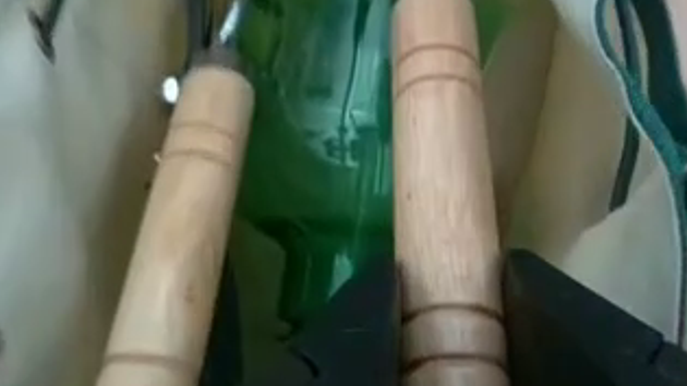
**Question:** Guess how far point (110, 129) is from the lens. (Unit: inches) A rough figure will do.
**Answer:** roughly 6in

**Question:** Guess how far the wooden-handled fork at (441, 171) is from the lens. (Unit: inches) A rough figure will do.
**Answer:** roughly 4in

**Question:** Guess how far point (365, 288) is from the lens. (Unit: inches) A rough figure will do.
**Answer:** roughly 4in

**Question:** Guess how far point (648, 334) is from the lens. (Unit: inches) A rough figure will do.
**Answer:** roughly 3in

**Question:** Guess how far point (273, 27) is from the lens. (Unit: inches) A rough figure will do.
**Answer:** roughly 7in

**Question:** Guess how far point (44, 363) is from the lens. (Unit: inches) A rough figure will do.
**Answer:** roughly 5in

